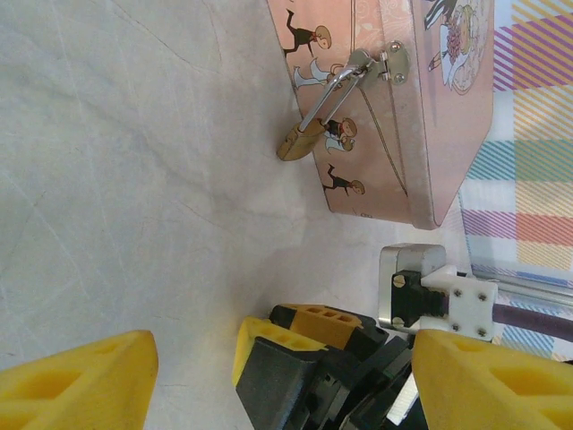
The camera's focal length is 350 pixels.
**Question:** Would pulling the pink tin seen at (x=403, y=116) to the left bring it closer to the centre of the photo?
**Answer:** yes

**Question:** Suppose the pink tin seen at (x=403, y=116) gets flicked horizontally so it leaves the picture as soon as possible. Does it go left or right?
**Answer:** right

